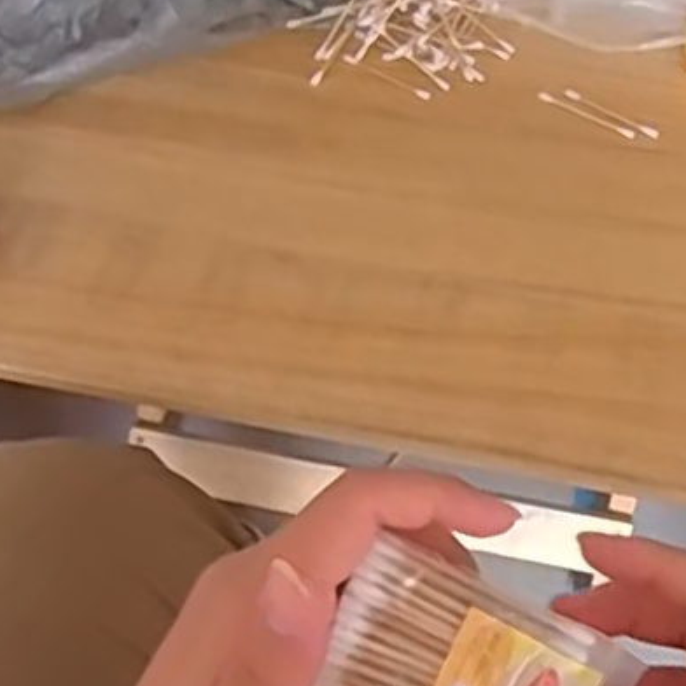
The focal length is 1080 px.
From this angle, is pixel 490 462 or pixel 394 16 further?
pixel 394 16

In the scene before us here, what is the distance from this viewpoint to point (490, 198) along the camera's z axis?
2.316 feet

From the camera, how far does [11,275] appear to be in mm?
722

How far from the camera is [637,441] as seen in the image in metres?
0.61

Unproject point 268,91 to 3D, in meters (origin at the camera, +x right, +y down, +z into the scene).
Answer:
(-0.053, -0.180, 0.773)

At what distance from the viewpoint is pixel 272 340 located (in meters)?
0.67

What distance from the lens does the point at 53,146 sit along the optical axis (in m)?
0.78

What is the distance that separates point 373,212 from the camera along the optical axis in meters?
0.70

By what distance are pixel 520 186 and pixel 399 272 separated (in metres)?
0.11

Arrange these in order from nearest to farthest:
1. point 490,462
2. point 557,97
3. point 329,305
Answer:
point 490,462, point 329,305, point 557,97

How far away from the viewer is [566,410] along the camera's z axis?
2.061ft

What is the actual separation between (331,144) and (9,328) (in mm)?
233

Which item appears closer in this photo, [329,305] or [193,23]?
[329,305]

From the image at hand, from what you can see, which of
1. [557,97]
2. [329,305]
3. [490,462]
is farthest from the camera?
[557,97]

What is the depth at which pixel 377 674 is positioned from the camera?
32.6 cm

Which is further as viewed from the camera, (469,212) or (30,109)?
(30,109)

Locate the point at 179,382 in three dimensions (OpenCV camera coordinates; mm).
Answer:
(-97, 22, 675)

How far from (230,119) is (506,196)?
0.672ft

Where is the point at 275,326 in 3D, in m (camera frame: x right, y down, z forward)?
(-0.040, -0.011, 0.676)

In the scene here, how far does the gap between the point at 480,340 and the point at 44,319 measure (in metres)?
0.27

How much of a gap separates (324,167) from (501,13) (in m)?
0.18

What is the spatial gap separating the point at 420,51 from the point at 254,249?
0.20m

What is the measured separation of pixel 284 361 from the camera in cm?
66.7
